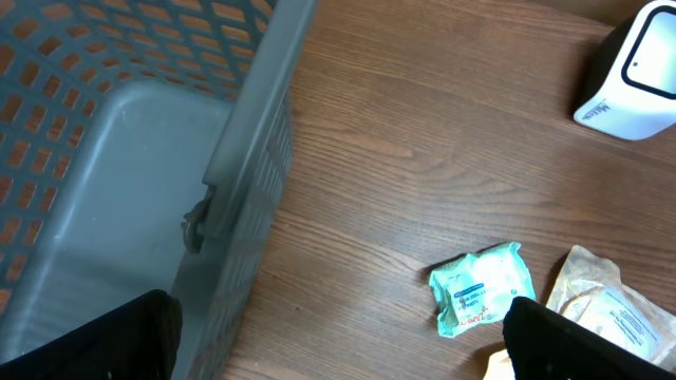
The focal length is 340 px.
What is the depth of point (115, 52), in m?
0.347
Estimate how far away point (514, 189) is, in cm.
40.8
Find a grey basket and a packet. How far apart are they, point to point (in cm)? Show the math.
Grey basket: at (144, 136), depth ≈ 39.6 cm
Packet: at (477, 283), depth ≈ 36.6 cm
Gap across the image ≈ 40.9 cm
Depth gap = 39.6 − 36.6 = 3.0 cm
Distance = √(gap across the image² + depth gap²) = √(40.9² + 3.0²) = 41.0 cm
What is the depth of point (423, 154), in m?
0.416
